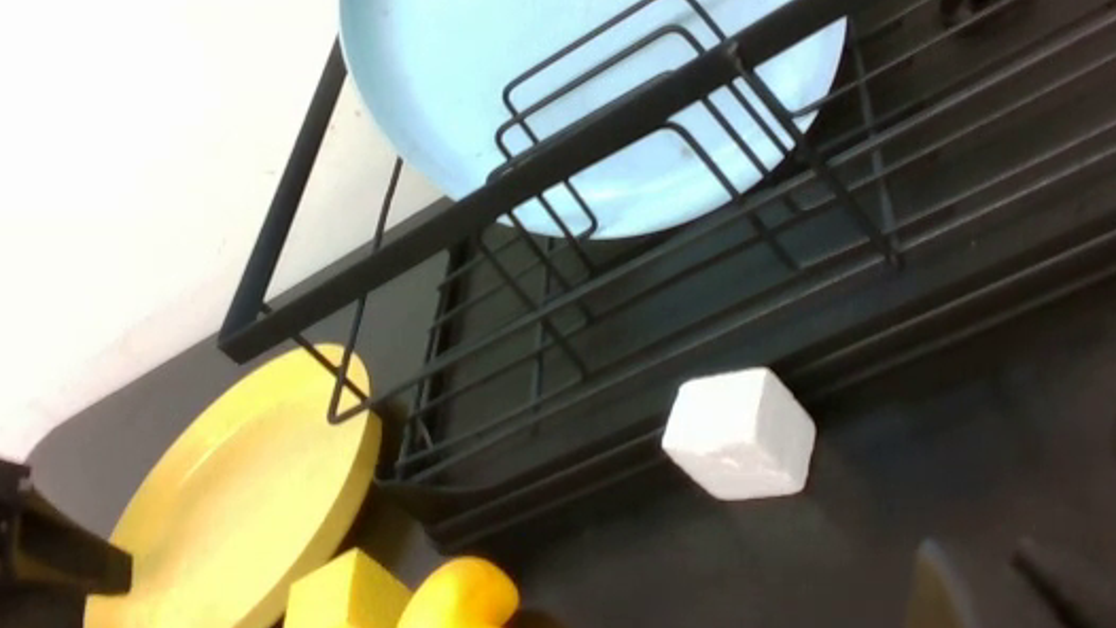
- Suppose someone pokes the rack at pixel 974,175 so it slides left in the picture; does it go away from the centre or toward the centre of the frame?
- toward the centre
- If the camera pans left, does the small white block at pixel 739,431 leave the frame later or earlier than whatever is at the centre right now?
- earlier
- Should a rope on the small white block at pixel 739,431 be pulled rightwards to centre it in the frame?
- no
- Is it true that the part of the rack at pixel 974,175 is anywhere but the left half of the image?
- yes
